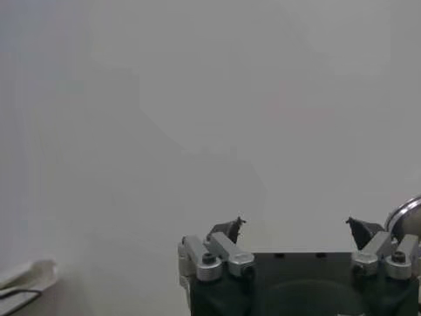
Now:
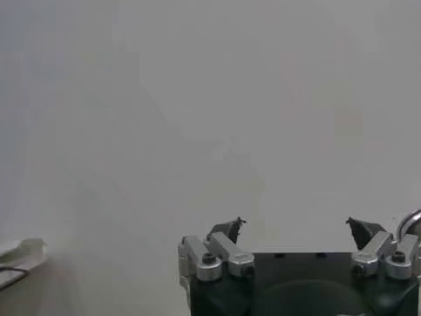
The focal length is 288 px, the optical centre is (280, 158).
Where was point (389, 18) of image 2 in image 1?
[368, 22]
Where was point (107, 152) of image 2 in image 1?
[109, 171]
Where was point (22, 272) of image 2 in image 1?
[36, 293]
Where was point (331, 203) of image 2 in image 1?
[328, 203]
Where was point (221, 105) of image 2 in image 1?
[215, 117]
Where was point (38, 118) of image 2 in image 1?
[41, 143]
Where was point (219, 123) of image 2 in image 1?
[213, 135]
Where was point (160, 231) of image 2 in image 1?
[165, 243]
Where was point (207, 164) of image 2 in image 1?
[206, 175]
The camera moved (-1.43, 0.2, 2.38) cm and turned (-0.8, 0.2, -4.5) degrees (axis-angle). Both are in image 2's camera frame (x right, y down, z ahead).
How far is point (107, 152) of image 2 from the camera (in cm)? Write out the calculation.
Match in image 1: (109, 171)
Lens distortion: small
Without the rotation = (109, 171) rotated by (0.8, -0.2, 4.5) degrees = (107, 153)
Parallax in y = 153 - 152 = 1 px, too small to triangulate
Depth: about 60.4 cm
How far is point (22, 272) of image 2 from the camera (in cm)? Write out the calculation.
Match in image 1: (36, 293)
Lens distortion: small
Without the rotation = (36, 293) rotated by (0.8, -0.2, 4.5) degrees = (26, 269)
Parallax in x = 26 - 22 = 4 px, too small to triangulate
Depth: about 53.2 cm
